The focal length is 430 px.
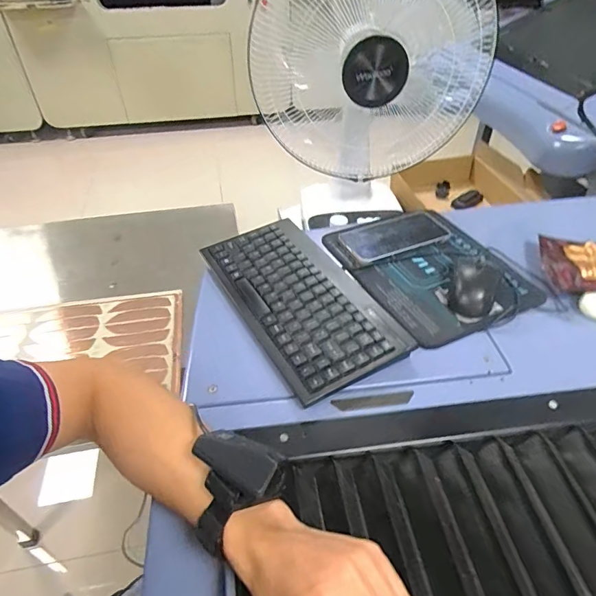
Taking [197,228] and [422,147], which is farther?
[197,228]

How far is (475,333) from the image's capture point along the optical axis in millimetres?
515

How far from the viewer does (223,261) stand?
22.96 inches

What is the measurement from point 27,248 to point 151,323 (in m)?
0.455

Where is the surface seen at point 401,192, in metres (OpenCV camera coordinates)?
(0.315, -0.321, 1.317)

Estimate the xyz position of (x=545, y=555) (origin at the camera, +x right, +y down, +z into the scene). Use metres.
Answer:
(0.206, 0.214, 0.361)

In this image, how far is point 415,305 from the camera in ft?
1.819

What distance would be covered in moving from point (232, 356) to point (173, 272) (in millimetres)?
655

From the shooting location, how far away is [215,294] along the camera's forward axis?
0.561 meters

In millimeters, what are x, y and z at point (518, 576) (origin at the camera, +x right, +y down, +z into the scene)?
(179, 226, 352)

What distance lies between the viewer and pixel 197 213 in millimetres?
1215

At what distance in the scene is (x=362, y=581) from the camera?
24.9 cm

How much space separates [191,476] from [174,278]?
0.782 m

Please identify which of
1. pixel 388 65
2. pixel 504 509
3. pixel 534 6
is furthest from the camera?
pixel 534 6

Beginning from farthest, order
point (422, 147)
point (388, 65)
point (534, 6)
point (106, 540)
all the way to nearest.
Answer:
1. point (534, 6)
2. point (106, 540)
3. point (422, 147)
4. point (388, 65)

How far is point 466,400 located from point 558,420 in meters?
0.089

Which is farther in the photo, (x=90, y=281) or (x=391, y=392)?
(x=90, y=281)

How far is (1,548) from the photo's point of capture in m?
1.149

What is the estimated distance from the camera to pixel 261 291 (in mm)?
544

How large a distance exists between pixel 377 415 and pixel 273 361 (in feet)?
0.400

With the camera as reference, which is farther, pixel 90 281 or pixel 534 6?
pixel 534 6

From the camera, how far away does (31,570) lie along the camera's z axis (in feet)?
3.710

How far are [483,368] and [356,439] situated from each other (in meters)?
0.172
